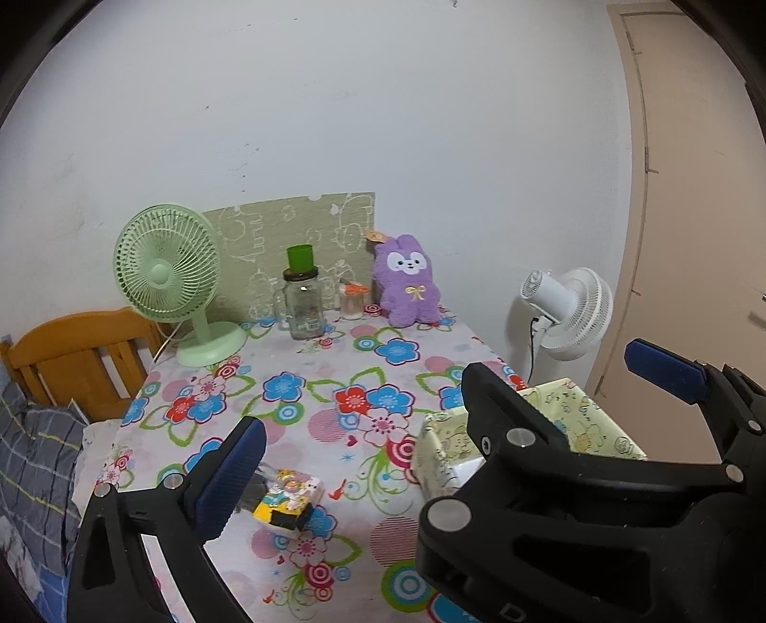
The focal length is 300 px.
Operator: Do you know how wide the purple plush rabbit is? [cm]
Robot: 11.8 cm
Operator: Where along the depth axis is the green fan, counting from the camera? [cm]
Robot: 35.6 cm
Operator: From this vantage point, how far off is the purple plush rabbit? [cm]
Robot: 62.3 cm
